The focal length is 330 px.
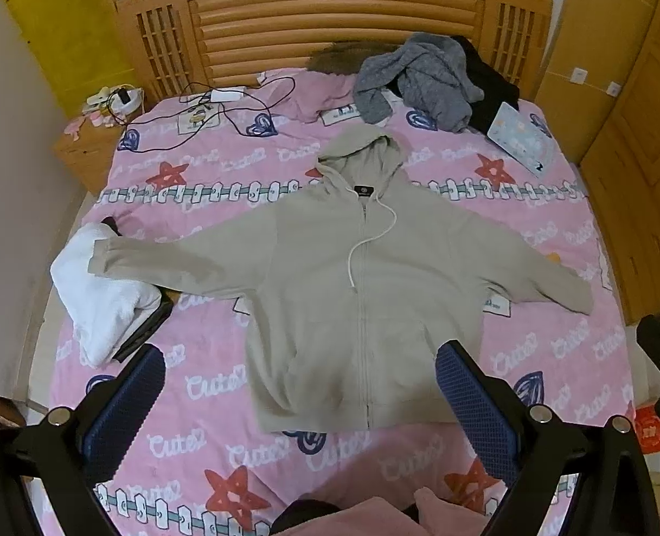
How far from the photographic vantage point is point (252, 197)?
0.950 metres

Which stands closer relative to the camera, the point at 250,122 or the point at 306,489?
the point at 306,489

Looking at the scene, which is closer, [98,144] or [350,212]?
[350,212]

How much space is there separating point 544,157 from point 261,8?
3.954 feet

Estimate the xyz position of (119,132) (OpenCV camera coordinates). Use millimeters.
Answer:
(-884, -574, 1097)

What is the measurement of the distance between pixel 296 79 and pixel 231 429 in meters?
1.114

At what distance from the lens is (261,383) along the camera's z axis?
0.708 m

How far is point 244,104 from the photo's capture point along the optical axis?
3.677ft

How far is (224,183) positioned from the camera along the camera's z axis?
97.5 cm

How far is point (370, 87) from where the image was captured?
3.210ft

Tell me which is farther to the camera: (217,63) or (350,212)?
(217,63)

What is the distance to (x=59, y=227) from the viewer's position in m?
1.394

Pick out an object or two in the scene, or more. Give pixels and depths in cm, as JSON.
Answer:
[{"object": "white garment", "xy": [100, 295], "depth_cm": 68.1}, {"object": "pink bed", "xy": [203, 176], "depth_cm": 98.9}]

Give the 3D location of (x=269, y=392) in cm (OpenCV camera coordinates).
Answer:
(-13.2, 28.3, 69.9)

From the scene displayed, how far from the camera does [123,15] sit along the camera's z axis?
83.4 centimetres

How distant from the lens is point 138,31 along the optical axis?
91.4 centimetres

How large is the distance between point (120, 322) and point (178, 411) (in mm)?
262

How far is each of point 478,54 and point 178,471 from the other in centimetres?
167.9
